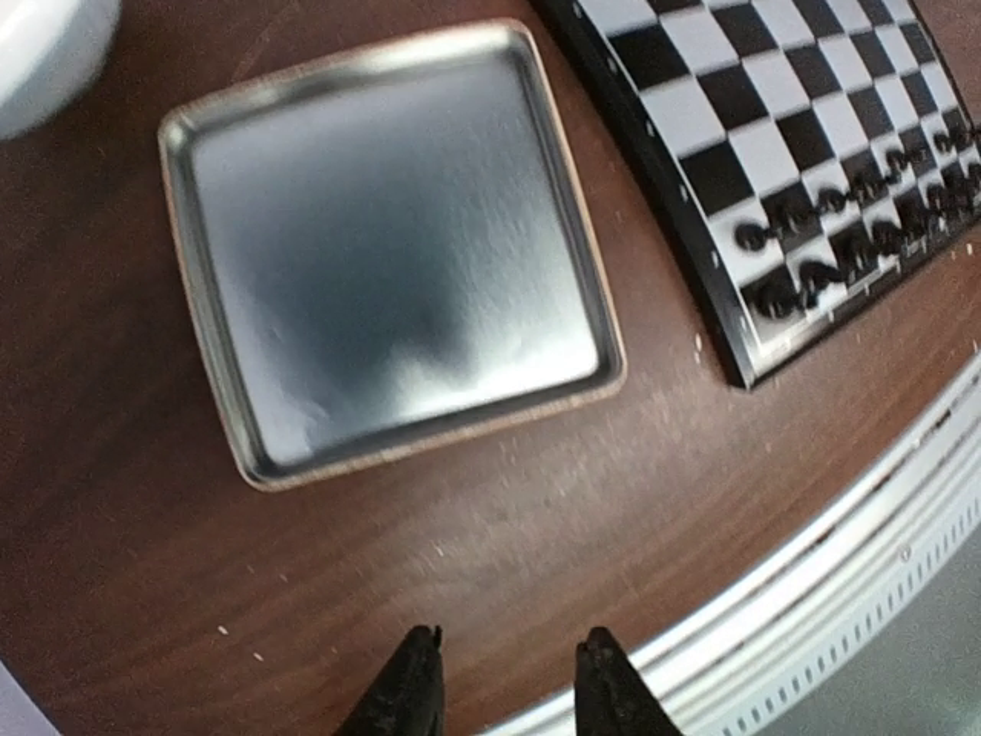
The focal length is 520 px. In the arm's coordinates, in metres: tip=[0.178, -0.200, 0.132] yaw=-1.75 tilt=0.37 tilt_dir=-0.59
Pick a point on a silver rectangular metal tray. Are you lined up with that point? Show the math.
Silver rectangular metal tray: pixel (393, 269)
Where the gripper would land: (464, 479)
Error right in the image ≈ -0.029 m
Error up in the image ≈ 0.088 m
Image right, in the arm's axes = (cos(yaw), sin(yaw)) = (cos(-1.75), sin(-1.75)) = (-0.178, -0.984)
Image up, in the arm's axes = (-sin(yaw), cos(yaw)) = (0.984, -0.178)
Move = error right × image right + error up × image up = -0.029 × (-0.178, -0.984) + 0.088 × (0.984, -0.178) = (0.092, 0.013) m
Target = tip + move = (0.178, -0.200) + (0.092, 0.013) = (0.270, -0.187) m
Length of the move = √(0.092² + 0.013²) = 0.093 m
Lined up (within 0.02 m)? 0.093 ≥ 0.02, so no
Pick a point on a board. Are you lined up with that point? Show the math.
Board: pixel (794, 134)
Where the gripper would land: (464, 479)
Error right in the image ≈ 0.157 m
Error up in the image ≈ 0.165 m
Image right, in the arm's axes = (cos(yaw), sin(yaw)) = (cos(-1.75), sin(-1.75)) = (-0.178, -0.984)
Image up, in the arm's axes = (-sin(yaw), cos(yaw)) = (0.984, -0.178)
Move = error right × image right + error up × image up = 0.157 × (-0.178, -0.984) + 0.165 × (0.984, -0.178) = (0.134, -0.184) m
Target = tip + move = (0.178, -0.200) + (0.134, -0.184) = (0.312, -0.384) m
Length of the move = √(0.134² + (-0.184)²) = 0.228 m
Lined up (within 0.02 m)? 0.228 ≥ 0.02, so no
